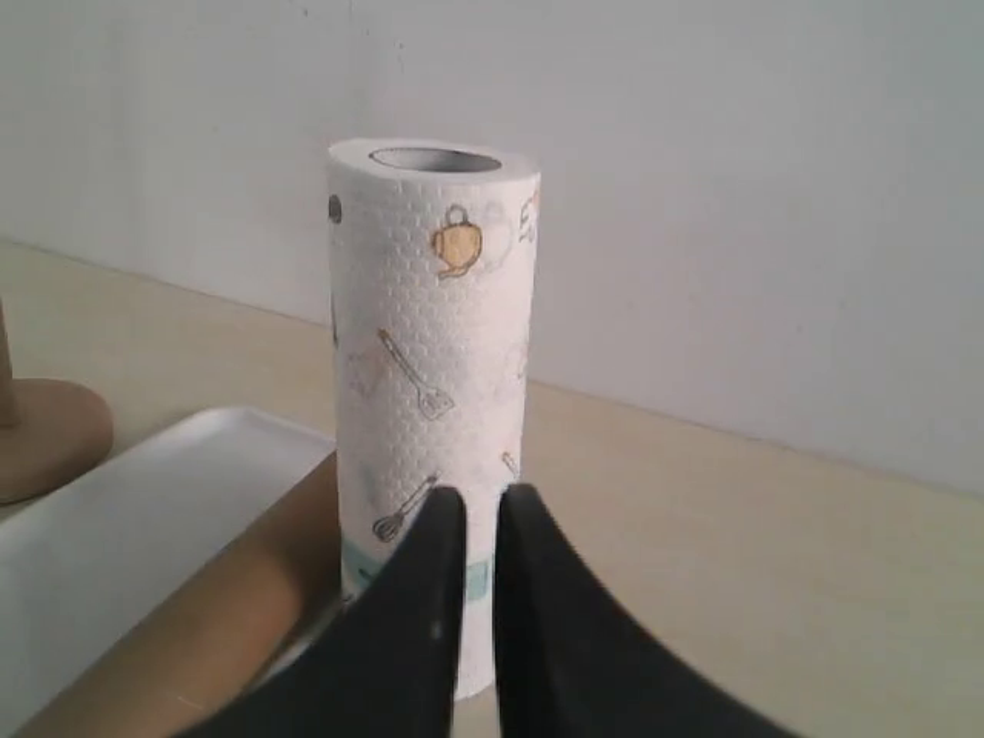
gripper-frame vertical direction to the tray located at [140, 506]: Down.
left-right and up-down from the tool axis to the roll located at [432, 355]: Left by 19 millimeters and down by 33 millimeters.
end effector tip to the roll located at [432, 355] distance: 163 millimeters.
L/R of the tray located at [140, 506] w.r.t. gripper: Left.
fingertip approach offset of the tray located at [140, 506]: 291 millimeters.
